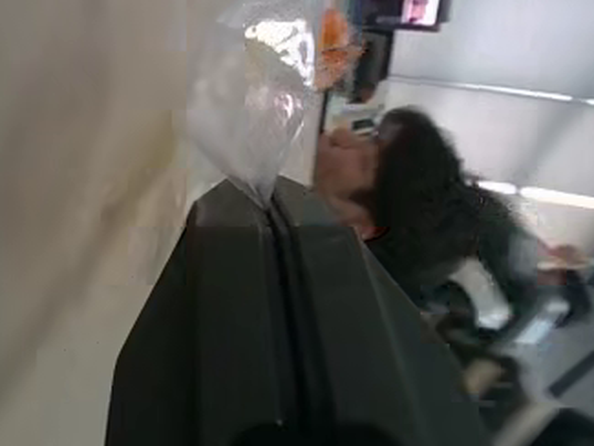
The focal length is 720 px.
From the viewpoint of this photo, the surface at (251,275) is 3 inches away.
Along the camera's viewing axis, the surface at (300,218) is 3 inches out.
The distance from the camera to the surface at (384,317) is 3 inches.
